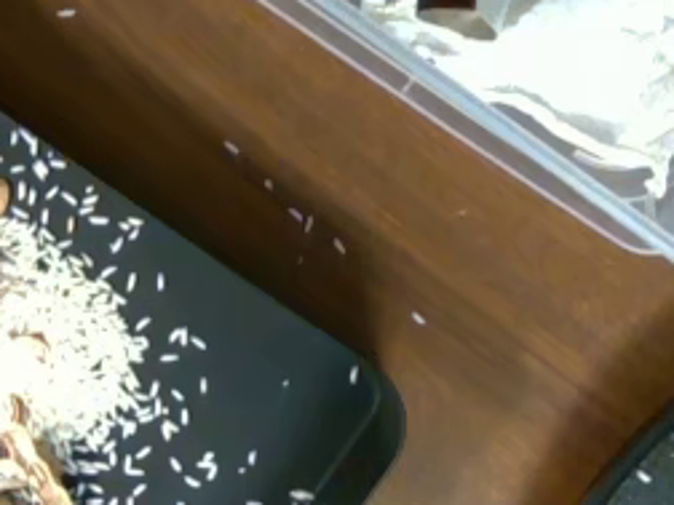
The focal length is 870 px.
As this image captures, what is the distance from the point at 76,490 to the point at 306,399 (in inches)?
3.79

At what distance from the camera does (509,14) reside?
288 millimetres

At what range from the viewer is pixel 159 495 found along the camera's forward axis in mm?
341

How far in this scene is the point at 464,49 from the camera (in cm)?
29.7

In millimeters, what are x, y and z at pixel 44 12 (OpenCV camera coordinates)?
(-108, -89, 331)

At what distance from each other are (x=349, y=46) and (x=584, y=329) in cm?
13.8

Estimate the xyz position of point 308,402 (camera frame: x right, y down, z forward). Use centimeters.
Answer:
(-1.0, 5.7, 33.2)

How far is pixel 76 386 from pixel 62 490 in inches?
1.61

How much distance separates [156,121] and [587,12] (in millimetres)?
161

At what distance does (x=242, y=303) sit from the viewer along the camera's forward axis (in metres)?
0.33

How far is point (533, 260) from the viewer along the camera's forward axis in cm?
32.3

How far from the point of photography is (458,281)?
0.33 metres

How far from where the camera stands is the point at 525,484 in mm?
331

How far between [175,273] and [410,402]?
10.1 cm

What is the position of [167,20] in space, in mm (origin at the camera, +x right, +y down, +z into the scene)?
(-62, -86, 328)

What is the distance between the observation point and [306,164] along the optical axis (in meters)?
0.33

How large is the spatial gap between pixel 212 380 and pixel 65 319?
60 mm

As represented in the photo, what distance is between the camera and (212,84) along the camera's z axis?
32.8cm
